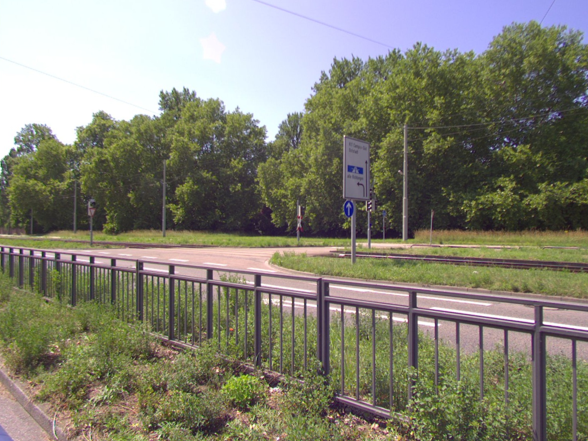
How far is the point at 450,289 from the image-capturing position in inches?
409

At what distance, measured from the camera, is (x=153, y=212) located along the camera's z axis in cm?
6562

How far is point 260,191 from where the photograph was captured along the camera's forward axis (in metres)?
62.5

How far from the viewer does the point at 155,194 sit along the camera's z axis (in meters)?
65.7

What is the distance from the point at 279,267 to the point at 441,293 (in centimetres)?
692

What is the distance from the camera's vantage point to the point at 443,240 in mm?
33977

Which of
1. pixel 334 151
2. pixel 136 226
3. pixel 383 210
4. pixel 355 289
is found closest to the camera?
pixel 355 289

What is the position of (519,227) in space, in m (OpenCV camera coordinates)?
(21.88, 0.65, 38.52)

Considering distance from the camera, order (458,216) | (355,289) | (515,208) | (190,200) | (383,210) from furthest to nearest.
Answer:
(190,200) → (383,210) → (458,216) → (515,208) → (355,289)

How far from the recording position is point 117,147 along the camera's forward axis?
65755 mm

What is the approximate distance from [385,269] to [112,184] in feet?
213

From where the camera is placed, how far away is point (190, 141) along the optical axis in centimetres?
6668

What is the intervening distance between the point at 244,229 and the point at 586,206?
161 feet

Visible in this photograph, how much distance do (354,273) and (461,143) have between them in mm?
35810

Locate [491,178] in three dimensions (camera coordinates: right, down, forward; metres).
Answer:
(19.94, -4.11, 40.09)

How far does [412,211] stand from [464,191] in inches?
214

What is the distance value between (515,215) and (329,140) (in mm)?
22696

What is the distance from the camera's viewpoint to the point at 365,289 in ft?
35.0

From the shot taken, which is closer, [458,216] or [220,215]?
[458,216]

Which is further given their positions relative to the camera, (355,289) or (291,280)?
(291,280)

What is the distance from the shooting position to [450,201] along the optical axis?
4032 cm

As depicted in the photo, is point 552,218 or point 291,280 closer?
point 291,280

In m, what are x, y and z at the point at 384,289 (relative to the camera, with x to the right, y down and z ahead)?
(2.46, 1.83, 10.86)
